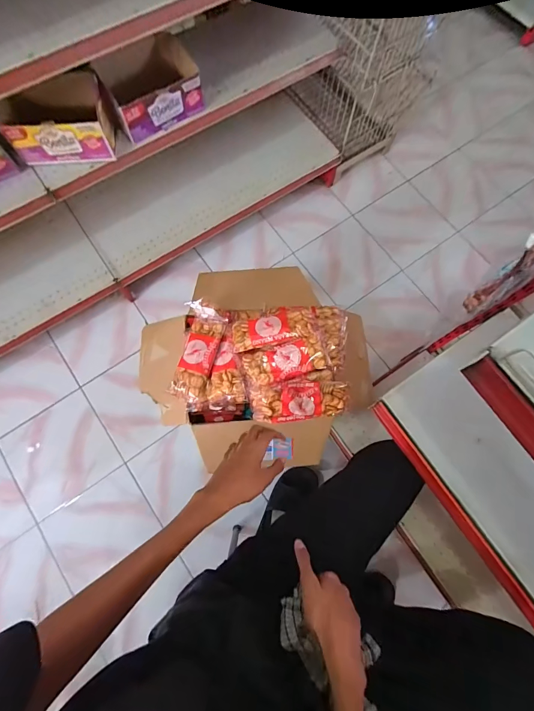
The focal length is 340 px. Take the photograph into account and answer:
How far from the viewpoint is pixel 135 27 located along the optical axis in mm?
690

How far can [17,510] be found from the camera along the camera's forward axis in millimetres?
1015

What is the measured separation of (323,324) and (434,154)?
1251 mm

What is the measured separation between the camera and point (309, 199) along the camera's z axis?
4.261 feet

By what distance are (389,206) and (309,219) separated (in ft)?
1.313

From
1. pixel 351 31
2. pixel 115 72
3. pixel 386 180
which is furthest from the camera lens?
pixel 386 180

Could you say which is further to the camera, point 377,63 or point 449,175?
point 449,175

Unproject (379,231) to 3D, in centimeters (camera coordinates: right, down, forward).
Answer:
(49.7, -54.7, 149.5)

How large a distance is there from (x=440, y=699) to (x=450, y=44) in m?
2.259

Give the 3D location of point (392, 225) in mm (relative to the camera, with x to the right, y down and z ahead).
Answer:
(549, -569, 1476)

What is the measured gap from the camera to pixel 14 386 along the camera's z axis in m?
1.118

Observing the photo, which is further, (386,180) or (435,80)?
(435,80)

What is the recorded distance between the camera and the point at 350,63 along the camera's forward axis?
1.015 m

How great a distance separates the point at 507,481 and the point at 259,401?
19.07 inches

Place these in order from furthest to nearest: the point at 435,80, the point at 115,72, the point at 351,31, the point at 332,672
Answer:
the point at 435,80, the point at 351,31, the point at 115,72, the point at 332,672

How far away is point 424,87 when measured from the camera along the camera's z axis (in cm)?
120.3

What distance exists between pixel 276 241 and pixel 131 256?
0.526 m

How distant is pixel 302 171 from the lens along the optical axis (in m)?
1.228

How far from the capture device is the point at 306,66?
98.5cm

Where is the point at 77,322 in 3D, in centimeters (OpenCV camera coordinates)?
(-62.4, -10.9, 111.1)

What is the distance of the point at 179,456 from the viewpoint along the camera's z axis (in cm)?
105.8

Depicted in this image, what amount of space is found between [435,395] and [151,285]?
97.6cm

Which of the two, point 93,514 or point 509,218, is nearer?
point 93,514
